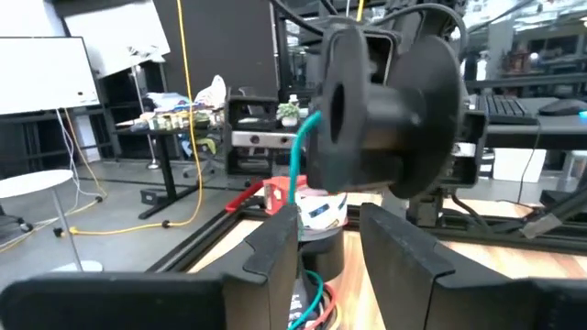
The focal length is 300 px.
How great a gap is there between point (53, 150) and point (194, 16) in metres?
2.564

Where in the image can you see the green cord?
[298,159]

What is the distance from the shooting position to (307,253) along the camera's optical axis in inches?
15.22

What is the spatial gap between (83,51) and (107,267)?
3.215m

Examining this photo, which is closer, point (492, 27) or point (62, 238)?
point (62, 238)

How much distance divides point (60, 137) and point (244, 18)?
2930 millimetres

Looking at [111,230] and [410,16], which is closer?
[410,16]

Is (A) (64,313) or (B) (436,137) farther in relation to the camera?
(B) (436,137)

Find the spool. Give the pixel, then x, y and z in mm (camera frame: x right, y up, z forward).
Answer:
(385, 102), at (34, 25, 113)

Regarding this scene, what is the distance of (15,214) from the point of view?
111.37 inches

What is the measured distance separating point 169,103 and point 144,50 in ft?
5.600

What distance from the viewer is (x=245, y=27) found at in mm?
3254

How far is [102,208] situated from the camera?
2.898 m

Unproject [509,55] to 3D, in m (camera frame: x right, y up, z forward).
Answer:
(2.365, 1.250, 3.264)

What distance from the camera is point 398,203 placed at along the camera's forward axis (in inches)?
23.72

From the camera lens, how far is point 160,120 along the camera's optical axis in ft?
7.241

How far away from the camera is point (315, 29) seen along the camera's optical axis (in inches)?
10.41

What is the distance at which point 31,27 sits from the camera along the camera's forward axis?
370.8 centimetres

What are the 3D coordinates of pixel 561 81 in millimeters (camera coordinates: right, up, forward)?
(2871, 941, 3184)
